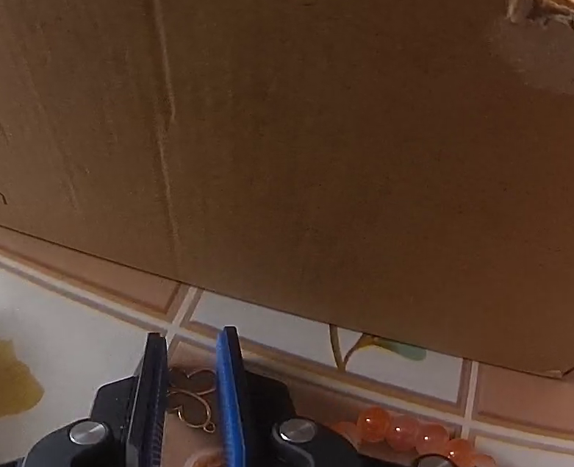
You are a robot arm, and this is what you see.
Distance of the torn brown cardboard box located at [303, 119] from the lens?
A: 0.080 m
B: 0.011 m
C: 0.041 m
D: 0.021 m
A

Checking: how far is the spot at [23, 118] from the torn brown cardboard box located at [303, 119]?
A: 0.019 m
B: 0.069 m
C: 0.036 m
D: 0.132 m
B

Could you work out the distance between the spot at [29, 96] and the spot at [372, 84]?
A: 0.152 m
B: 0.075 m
B

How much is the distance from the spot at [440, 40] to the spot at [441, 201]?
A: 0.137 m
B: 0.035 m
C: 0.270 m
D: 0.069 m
B

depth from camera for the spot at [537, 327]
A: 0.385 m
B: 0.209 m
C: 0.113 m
C

